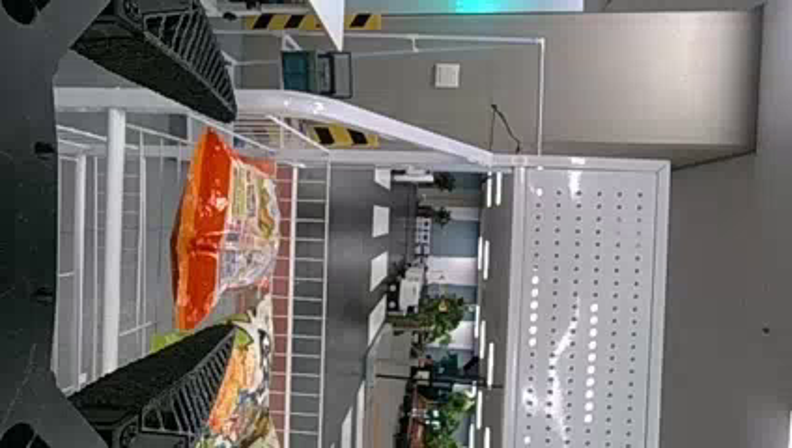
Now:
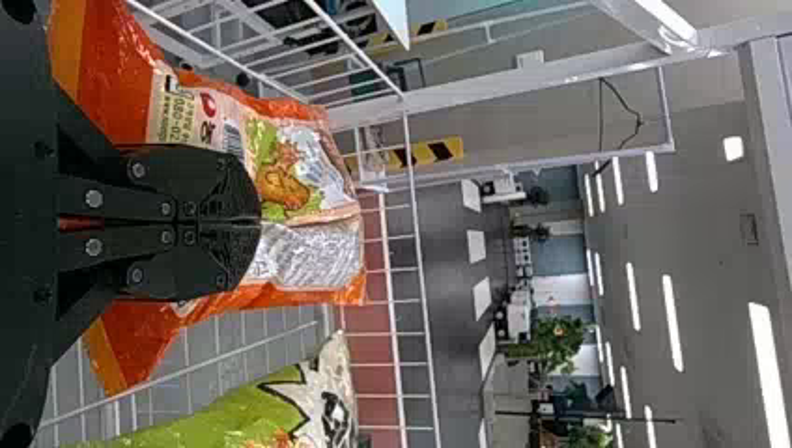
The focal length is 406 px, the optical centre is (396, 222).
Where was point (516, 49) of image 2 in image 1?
[438, 60]
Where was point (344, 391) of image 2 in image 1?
[269, 330]
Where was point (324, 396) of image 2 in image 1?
[259, 331]
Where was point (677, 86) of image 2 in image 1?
[552, 122]
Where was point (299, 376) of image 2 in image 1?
[247, 318]
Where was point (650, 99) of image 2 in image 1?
[534, 128]
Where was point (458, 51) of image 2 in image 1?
[387, 49]
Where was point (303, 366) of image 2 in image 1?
[249, 313]
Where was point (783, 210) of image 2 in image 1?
[511, 256]
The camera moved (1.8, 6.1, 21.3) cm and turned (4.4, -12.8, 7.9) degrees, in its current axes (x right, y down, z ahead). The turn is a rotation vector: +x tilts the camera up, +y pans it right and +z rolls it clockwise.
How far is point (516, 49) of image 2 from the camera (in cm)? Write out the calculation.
In image 1: (438, 60)
Lens distortion: small
Without the rotation = (438, 60) rotated by (-4.4, 12.8, -7.9) degrees = (509, 79)
Parallax in y = 79 - 49 = 30 px
Pixels from centre = 79 - 222 = -143 px
Depth = (focal length * move down - pixels from centre * move ahead) / parallax = (406 * 6.1 - (-143) * 21.3) / 30 = (2476.6 - (-3045.9)) / 30 = 5522.5 / 30 = 184.1 cm
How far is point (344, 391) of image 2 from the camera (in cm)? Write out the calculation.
In image 1: (269, 330)
Lens distortion: small
Without the rotation = (269, 330) rotated by (-4.4, 12.8, -7.9) degrees = (379, 369)
Parallax in x = 379 - 344 = 35 px
Pixels from centre = 379 - 396 = -17 px
Depth = (focal length * move right - pixels from centre * move ahead) / parallax = (406 * 1.8 - (-17) * 21.3) / 35 = (730.8 - (-362.1)) / 35 = 1092.9 / 35 = 31.2 cm
